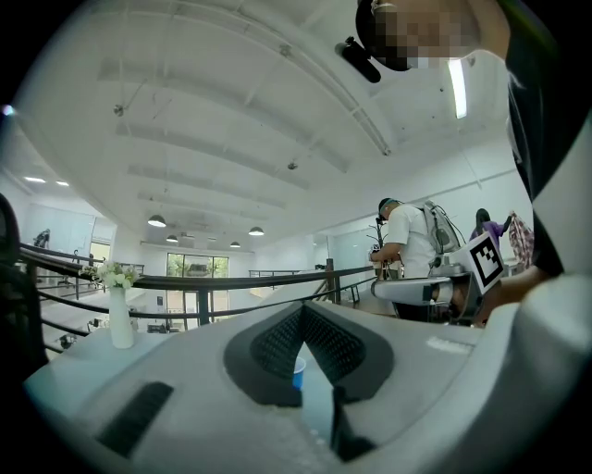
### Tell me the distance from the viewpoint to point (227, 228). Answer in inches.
~235.3 in.

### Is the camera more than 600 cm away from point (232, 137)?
No.

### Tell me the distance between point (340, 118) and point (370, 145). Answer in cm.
~115.0 cm.

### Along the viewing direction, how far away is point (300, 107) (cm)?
~196.7 cm.

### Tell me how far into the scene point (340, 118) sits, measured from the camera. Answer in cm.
~202.4 cm.

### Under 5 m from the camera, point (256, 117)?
Yes.

